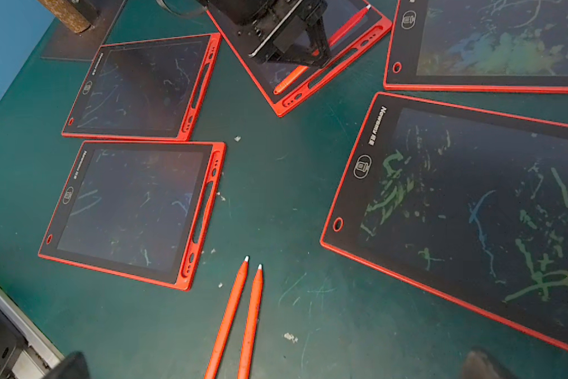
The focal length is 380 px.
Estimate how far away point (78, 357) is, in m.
0.096
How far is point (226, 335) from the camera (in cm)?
32.3
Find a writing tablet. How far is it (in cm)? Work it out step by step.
Position in the image: (547, 223)
Opposite edges: (503, 322), (538, 120)
Apparent span = √((538 - 503)² + (322 - 120)²) = 205 px
Physical span ≈ 14.4 cm
Depth = focal length · physical span / apparent span = 380 · 14.4 / 205 = 26.7 cm
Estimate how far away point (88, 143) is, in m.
0.500
